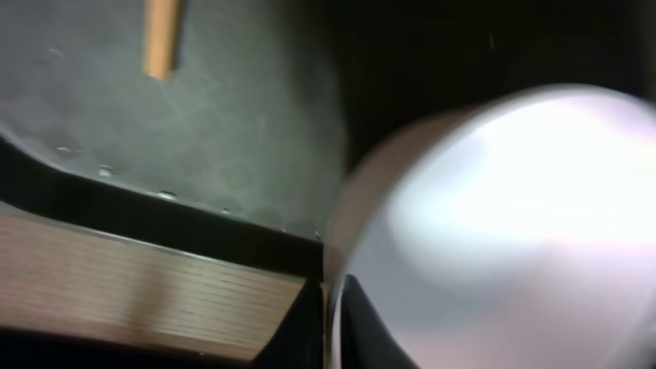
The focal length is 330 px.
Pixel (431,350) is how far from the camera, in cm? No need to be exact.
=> Its depth is about 12cm.
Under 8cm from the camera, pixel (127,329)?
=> Nope
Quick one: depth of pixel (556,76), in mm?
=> Pixel (556,76) sits about 121mm away.
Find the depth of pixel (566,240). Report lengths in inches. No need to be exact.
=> I'd estimate 5in.
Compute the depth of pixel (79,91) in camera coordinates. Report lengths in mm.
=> I'd say 106mm.
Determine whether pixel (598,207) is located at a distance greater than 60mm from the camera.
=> Yep
